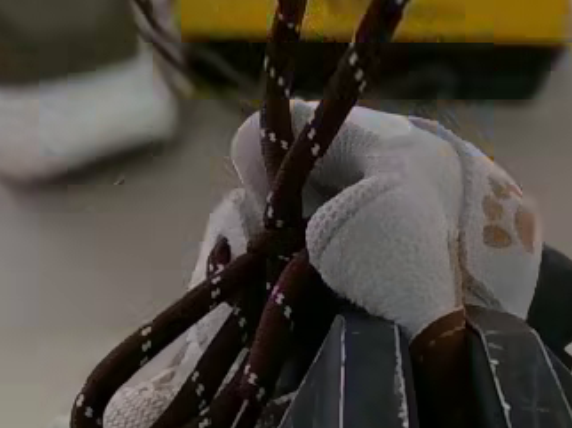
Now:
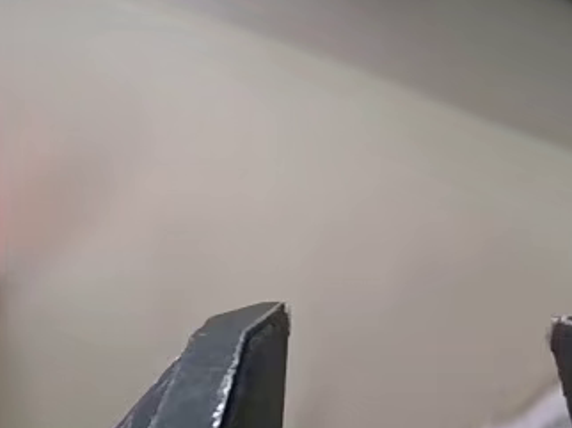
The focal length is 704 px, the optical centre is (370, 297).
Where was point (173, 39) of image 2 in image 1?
out of view
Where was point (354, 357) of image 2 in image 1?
out of view
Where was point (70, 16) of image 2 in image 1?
out of view
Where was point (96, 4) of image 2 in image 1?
out of view
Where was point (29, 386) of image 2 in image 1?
out of view
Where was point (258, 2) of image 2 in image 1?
out of view
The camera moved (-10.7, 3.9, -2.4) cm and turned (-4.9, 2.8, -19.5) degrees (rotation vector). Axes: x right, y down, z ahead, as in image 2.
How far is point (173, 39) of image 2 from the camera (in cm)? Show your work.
Match in image 1: out of view, so can't triangulate
Depth ≈ 22.8 cm
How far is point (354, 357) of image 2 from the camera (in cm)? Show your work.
Match in image 1: out of view, so can't triangulate
Depth ≈ 16.9 cm
